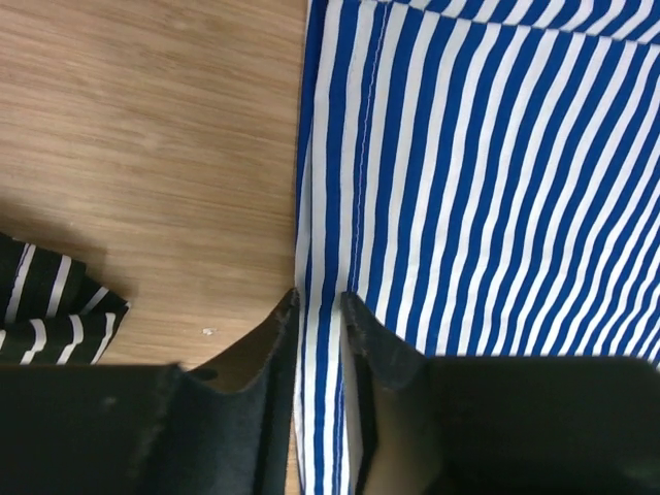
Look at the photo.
| the surface at (551, 46) distance to camera | 0.128 metres |
| estimated 3D distance, the surface at (551, 46) to the surface at (249, 354) | 0.130 metres |
| camera range to the surface at (613, 249) | 0.170 metres |
| the surface at (294, 129) depth | 0.124 metres |
| more remote of the surface at (324, 334) and the surface at (249, 354) | the surface at (324, 334) |
| camera range to the surface at (94, 329) | 0.125 metres |
